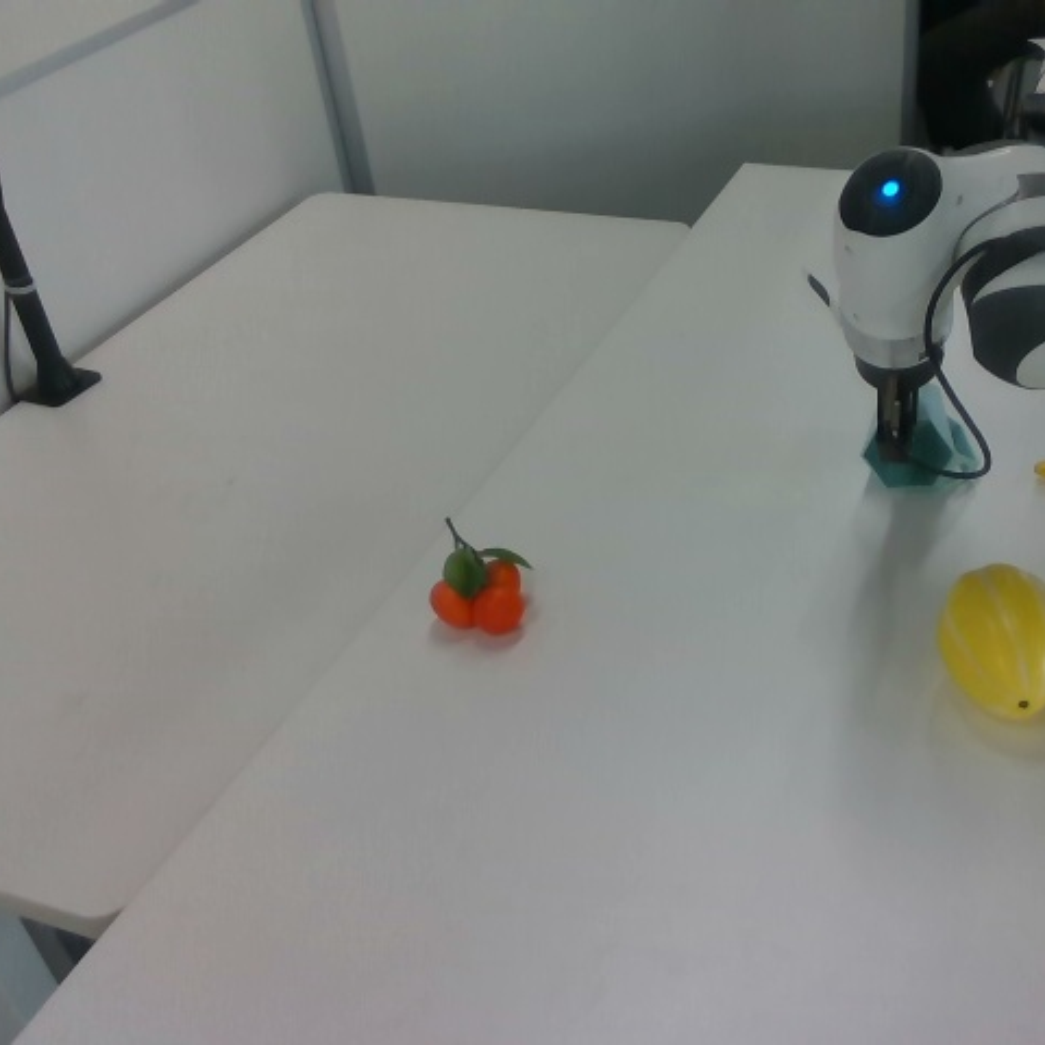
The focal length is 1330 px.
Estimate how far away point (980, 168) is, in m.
0.916
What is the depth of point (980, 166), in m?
0.918
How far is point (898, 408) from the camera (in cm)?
111.5
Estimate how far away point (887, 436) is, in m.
1.109
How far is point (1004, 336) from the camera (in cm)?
90.0
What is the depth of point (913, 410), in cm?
114.0
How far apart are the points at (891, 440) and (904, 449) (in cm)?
1.9
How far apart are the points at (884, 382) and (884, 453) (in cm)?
9.0
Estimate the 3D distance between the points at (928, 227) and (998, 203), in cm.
6.1
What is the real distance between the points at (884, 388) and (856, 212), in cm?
21.9
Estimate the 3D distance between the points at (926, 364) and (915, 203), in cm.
20.0
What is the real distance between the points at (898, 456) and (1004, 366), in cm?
24.2
